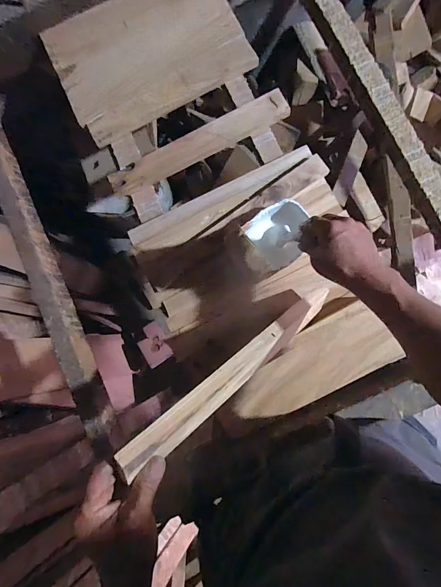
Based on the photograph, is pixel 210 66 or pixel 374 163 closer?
pixel 210 66

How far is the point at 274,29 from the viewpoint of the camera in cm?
106.2

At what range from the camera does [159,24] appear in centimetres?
68.6

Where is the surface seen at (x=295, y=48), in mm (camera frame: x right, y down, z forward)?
(251, -822, 1058)

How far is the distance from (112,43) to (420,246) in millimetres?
1201

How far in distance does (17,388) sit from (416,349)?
101.5cm

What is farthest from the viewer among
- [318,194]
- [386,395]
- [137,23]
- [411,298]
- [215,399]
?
[137,23]

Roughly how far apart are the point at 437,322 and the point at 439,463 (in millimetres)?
283

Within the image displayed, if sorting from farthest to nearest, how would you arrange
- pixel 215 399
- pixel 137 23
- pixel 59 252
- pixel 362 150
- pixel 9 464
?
pixel 59 252 > pixel 362 150 > pixel 9 464 > pixel 137 23 > pixel 215 399

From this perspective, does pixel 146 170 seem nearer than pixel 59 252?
Yes

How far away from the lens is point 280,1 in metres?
0.998

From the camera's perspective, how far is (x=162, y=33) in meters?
0.684

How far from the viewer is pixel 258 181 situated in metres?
0.638

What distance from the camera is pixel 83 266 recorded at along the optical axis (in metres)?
1.242

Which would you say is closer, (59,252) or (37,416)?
(37,416)

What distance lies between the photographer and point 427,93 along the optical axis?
1114mm

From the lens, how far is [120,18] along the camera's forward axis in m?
0.702

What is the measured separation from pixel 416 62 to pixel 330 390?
123.9cm

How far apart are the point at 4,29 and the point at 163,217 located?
570 millimetres

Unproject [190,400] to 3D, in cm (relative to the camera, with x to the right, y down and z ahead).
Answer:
(-3.4, 12.4, 39.1)

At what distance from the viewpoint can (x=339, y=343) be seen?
24.24 inches

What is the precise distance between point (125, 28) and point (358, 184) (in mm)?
798

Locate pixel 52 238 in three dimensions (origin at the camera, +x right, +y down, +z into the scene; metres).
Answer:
(-0.562, -0.186, 1.116)
